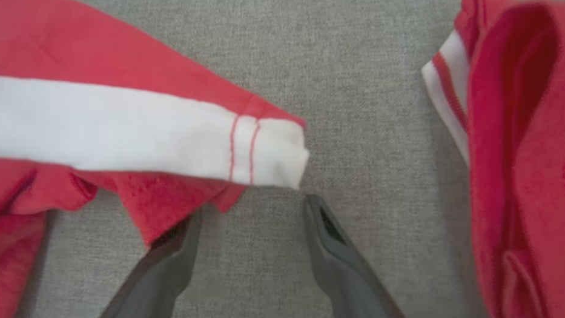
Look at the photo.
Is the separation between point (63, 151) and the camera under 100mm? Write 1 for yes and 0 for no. 1
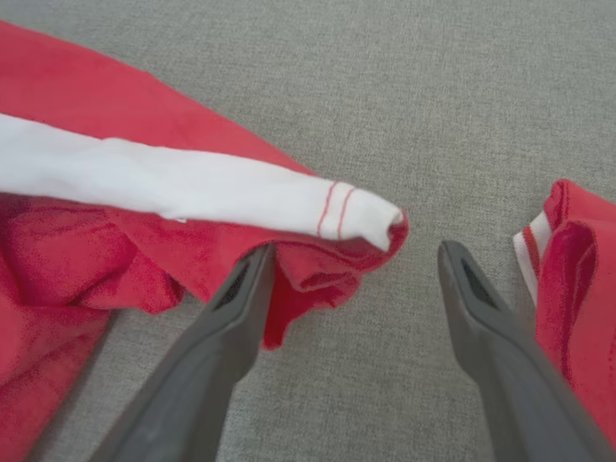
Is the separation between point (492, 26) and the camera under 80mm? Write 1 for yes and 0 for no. 0
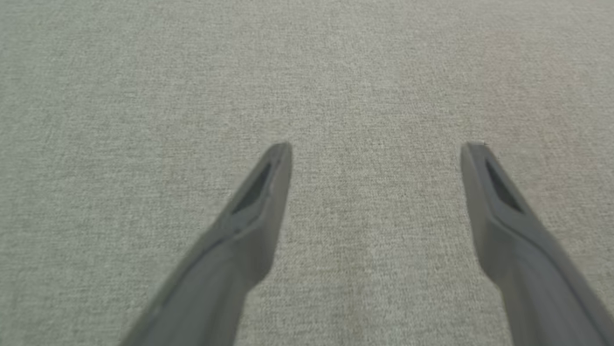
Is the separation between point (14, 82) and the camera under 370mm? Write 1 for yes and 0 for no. 1
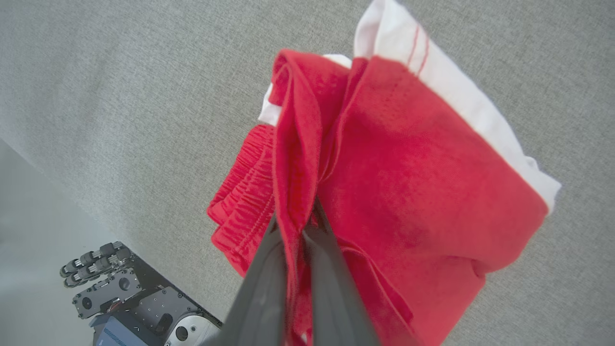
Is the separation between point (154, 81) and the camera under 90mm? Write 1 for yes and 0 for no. 0
